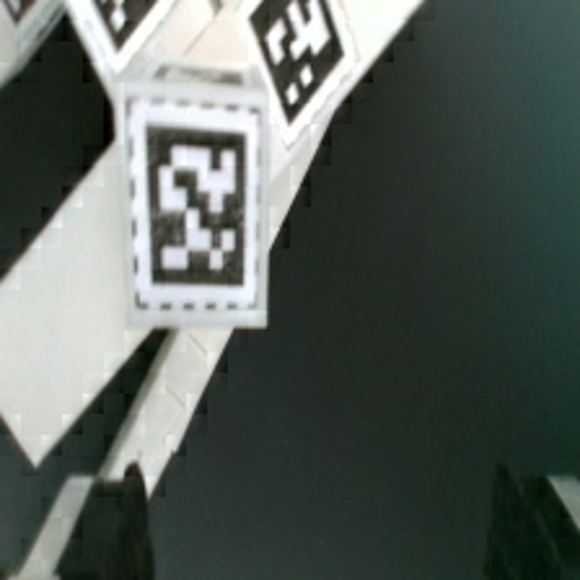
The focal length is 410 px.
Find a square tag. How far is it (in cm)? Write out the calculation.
Location: (198, 244)
Edges: (130, 204), (262, 204)
Span in pixels = 262 - 130 = 132 px
Real span ~ 2.8 cm
Depth = focal length * real span / span in pixels = 410 * 2.8 / 132 = 8.7 cm
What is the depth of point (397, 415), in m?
0.261
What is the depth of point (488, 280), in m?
0.250
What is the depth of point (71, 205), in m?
0.113
